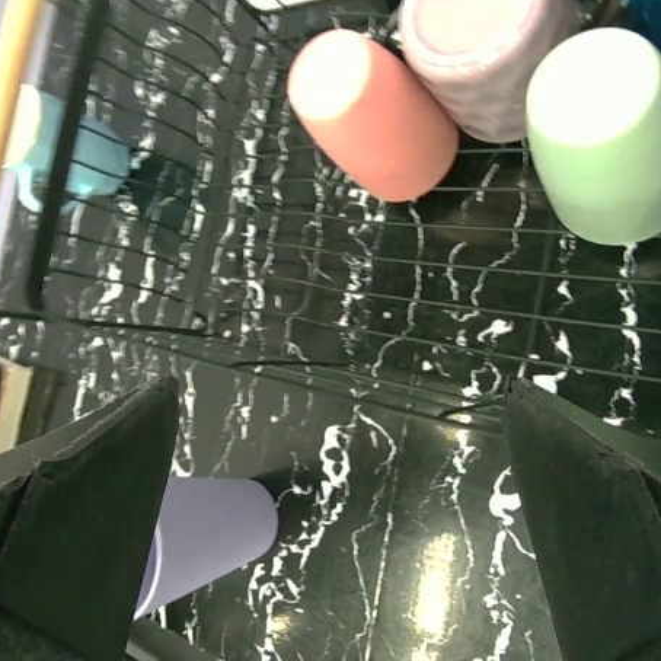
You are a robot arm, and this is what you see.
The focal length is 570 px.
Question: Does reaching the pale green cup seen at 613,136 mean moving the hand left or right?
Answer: Right

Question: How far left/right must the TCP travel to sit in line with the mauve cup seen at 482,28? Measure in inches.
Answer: Right 2.9 inches

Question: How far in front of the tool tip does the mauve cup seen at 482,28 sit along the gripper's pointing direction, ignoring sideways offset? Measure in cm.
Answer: ~21.4 centimeters

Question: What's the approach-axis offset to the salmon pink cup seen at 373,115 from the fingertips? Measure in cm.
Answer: ~20.3 centimeters

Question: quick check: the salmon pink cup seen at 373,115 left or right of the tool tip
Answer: Right

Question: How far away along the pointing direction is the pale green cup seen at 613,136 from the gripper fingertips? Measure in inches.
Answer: ~4.5 inches

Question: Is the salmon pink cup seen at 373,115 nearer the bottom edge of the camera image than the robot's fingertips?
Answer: No

